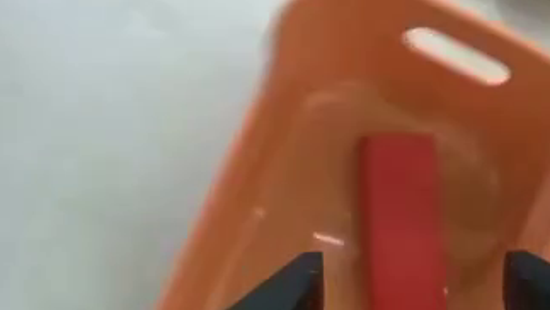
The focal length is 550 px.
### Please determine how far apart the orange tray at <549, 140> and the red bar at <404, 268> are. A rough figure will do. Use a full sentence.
The Euclidean distance from the orange tray at <549, 140> to the red bar at <404, 268> measures 0.06m.

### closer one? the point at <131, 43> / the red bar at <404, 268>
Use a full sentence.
Between the point at <131, 43> and the red bar at <404, 268>, the one more in the foreground is the red bar at <404, 268>.

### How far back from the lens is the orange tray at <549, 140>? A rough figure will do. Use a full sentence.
Along the camera's viewing axis, the orange tray at <549, 140> is 0.16m out.

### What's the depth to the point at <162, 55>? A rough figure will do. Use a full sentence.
In this image, the depth of the point at <162, 55> is roughly 0.21m.

